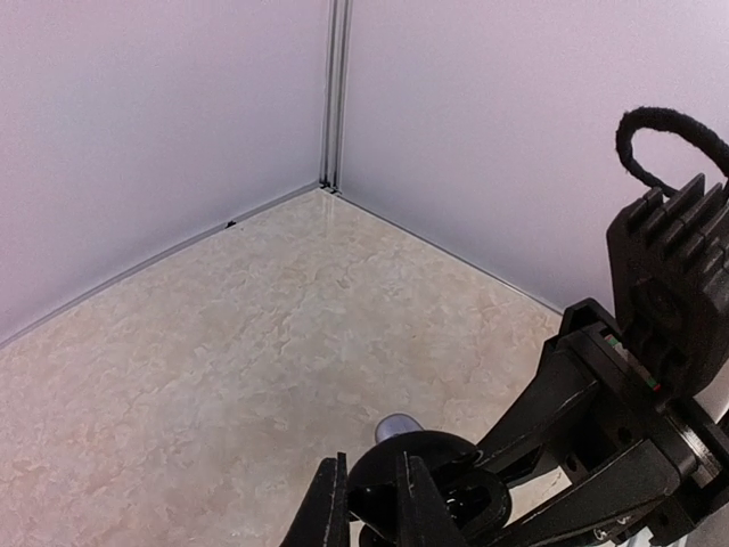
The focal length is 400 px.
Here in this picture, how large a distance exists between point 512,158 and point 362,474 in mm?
586

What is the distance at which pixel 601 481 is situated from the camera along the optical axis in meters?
0.092

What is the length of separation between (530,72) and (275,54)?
40.9cm

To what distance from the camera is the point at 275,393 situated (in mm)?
418

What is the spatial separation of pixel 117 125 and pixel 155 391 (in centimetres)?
35.5

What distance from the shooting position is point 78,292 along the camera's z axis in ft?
1.670

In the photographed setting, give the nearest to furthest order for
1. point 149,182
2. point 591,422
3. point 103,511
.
1. point 591,422
2. point 103,511
3. point 149,182

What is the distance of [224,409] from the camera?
1.290 feet

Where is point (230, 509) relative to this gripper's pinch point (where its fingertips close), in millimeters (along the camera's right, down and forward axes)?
(-124, 163, 215)

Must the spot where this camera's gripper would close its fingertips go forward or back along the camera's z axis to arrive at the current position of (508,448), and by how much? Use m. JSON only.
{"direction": "forward", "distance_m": 0.020}

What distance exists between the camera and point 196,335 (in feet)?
1.533

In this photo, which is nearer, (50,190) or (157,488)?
(157,488)

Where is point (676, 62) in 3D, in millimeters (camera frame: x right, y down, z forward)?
(389, -266, 348)

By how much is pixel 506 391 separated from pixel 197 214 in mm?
547

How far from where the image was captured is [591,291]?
1.877 feet

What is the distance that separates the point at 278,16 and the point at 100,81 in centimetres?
30.7

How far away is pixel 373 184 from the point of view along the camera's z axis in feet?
2.597

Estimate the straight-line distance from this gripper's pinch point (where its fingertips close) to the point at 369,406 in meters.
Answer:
0.335

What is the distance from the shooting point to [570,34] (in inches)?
16.80

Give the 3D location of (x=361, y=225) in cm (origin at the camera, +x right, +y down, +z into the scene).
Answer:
(-0.7, -8.5, 69.3)

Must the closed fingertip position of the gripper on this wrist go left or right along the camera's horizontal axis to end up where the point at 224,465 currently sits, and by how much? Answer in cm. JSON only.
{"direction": "left", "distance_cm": 13.7}

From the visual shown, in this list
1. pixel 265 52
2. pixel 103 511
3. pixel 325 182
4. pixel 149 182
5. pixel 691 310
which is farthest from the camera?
pixel 325 182

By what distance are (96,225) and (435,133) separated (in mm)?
558

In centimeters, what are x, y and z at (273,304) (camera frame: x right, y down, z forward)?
(-12.1, 4.0, 52.3)

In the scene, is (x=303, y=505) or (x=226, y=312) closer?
(x=303, y=505)

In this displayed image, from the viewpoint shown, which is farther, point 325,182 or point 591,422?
point 325,182

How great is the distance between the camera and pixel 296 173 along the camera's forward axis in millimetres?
781
